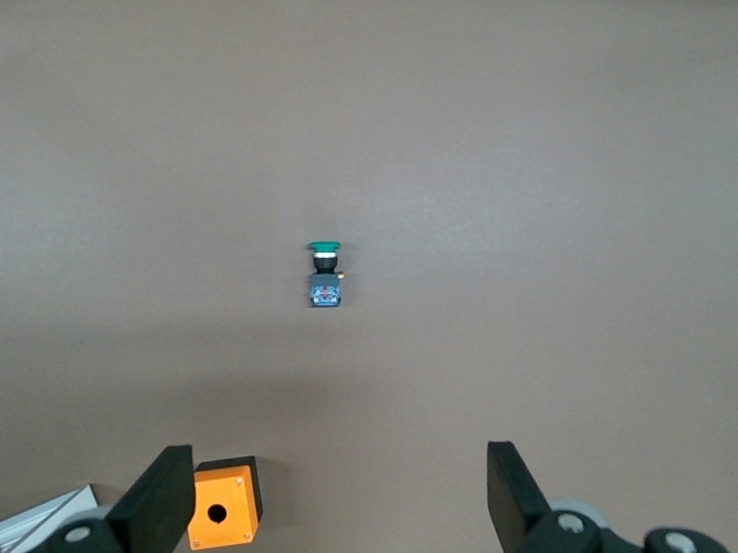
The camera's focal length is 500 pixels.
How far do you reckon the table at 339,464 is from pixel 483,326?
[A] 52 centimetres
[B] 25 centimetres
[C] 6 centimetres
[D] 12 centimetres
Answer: B
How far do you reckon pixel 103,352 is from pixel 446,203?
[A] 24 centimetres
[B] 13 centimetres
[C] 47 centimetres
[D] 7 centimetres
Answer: C
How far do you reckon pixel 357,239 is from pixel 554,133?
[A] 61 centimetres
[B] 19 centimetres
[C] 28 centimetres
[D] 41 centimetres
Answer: C
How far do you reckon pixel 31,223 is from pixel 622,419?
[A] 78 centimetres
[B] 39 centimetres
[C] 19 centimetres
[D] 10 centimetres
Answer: A
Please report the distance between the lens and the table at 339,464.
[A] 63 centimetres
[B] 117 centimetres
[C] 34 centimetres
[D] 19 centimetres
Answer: A
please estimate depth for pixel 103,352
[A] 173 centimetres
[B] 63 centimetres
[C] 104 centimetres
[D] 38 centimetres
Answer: B
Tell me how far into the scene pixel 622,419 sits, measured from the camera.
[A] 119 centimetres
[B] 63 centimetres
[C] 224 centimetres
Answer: B
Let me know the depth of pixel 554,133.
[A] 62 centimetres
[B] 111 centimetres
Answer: A
